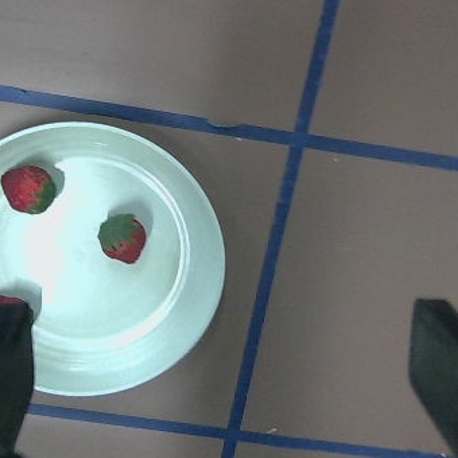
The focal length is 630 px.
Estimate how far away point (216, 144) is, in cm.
43.2
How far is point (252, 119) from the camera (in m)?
0.428
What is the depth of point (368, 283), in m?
0.458
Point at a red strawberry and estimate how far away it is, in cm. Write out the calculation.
Location: (120, 232)
Edge pixels: (100, 229), (144, 244)
Size in pixels = √((144 − 100)² + (244 − 229)²) = 46 px
Real size ≈ 3.1 cm
Distance = focal length × real size / size in pixels = 630 × 3.1 / 46 = 42.5 cm
